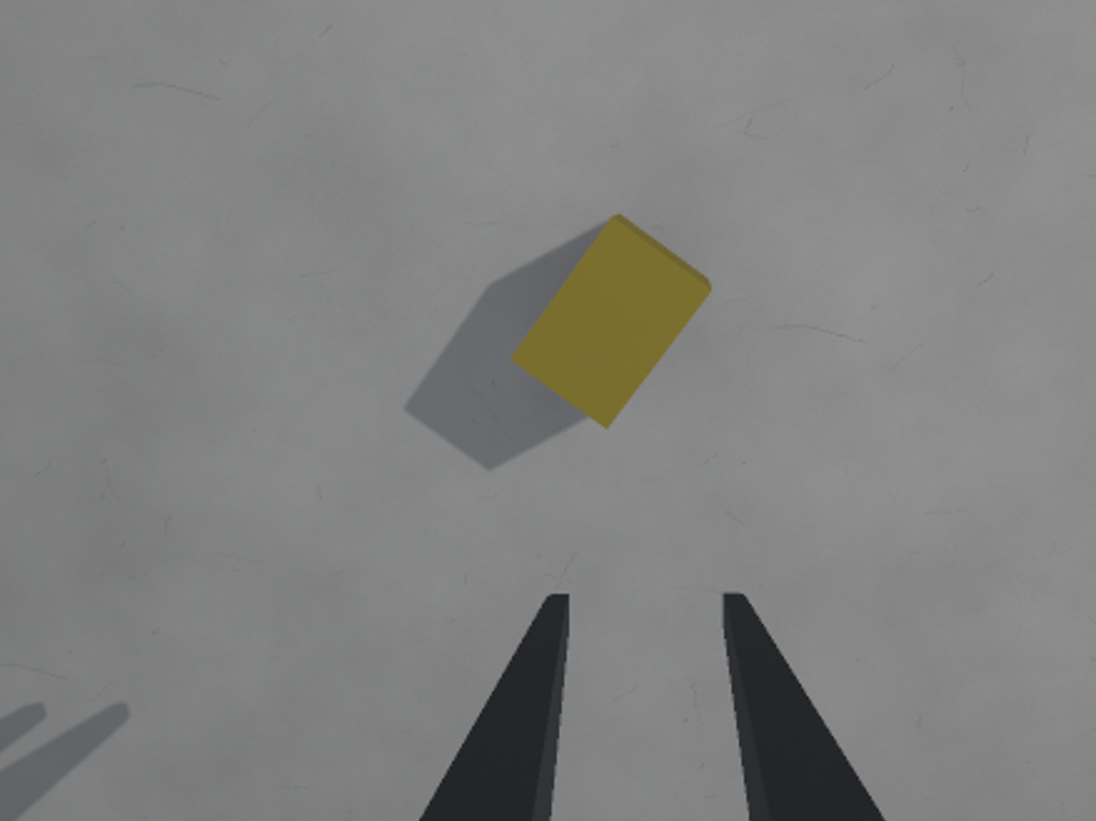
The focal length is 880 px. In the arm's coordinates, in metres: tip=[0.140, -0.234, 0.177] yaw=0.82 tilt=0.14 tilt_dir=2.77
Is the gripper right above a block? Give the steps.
Block: at (612, 320)
Going straight down, the gripper lands at: (664, 392)
Gap right in the image ≈ -0.013 m
Gap up in the image ≈ 0.027 m
Image right, in the arm's axes = (cos(yaw), sin(yaw)) = (cos(0.82), sin(0.82)) = (0.682, 0.731)
Image up, in the arm's axes = (-sin(yaw), cos(yaw)) = (-0.731, 0.682)
Move = gap right × image right + gap up × image up = -0.013 × (0.682, 0.731) + 0.027 × (-0.731, 0.682) = (-0.029, 0.009) m
Goal = tip + move = (0.140, -0.234) + (-0.029, 0.009) = (0.111, -0.225) m
Length of the move = √((-0.029)² + 0.009²) = 0.030 m
Lined up (within 0.02 m)? 0.030 ≥ 0.02, so no
